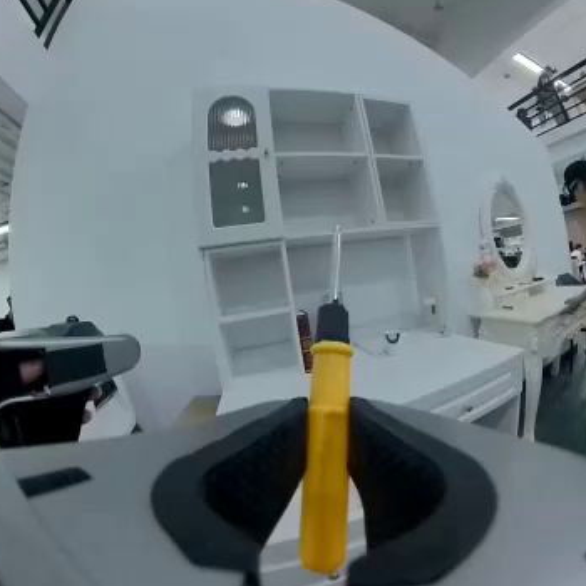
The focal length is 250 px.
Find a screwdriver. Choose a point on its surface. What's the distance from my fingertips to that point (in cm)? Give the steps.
Where the fingertips would meet: pixel (311, 392), depth ≈ 10.7 cm
Screwdriver: pixel (327, 437), depth ≈ 9.6 cm
Forward = object depth - fingertip depth = 9.6 - 10.7 = -1.1 cm
Right of the fingertips ≈ 0.7 cm
Down from the fingertips ≈ 1.7 cm
Distance = √(forward² + right² + down²) = √((-1.1)² + 0.7² + 1.7²) = 2.1 cm
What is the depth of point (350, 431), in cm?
9.8
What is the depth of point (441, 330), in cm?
115.8
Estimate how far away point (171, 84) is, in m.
1.022
